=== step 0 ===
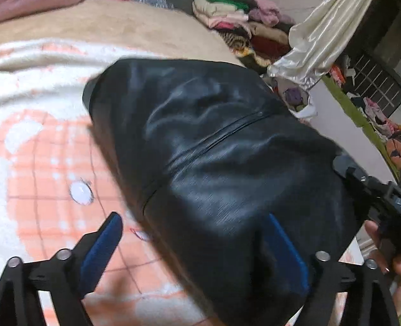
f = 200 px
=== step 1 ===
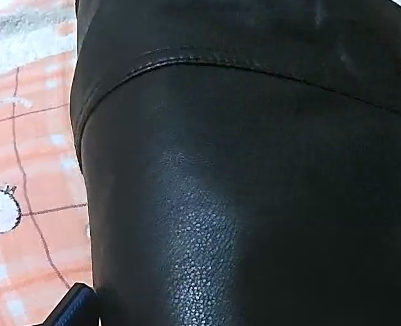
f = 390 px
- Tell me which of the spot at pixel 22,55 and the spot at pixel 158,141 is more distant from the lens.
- I'd go with the spot at pixel 22,55.
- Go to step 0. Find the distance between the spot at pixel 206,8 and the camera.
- About 118.7 centimetres.
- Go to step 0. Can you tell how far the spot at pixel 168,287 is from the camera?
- I'd say 16.0 centimetres.
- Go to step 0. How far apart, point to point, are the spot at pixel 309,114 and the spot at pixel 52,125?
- ~156.0 centimetres
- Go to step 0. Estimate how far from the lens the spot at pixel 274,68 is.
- Somewhere near 147.2 centimetres.
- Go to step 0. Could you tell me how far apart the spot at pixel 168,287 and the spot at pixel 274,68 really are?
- 174.8 centimetres or so.
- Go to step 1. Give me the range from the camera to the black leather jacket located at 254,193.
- The depth is 10.2 centimetres.
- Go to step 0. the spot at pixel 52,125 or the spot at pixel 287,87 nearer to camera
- The spot at pixel 52,125 is in front.
